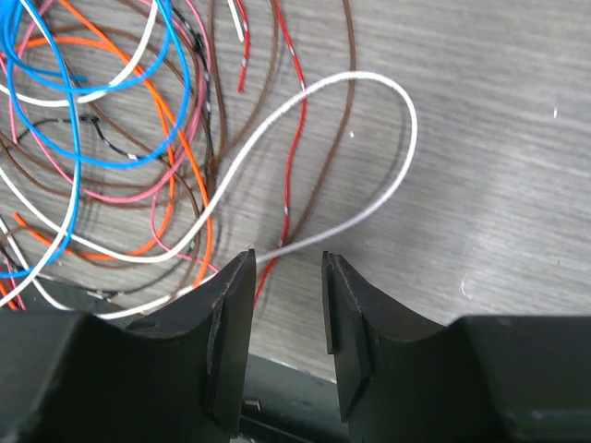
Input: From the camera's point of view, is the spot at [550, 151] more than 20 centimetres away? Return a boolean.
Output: False
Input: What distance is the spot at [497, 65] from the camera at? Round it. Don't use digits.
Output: Fourteen centimetres
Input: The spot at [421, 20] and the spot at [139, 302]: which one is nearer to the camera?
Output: The spot at [421, 20]
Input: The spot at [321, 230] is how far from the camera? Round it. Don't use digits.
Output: Fifteen centimetres
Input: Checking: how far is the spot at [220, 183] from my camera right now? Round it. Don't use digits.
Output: Sixteen centimetres
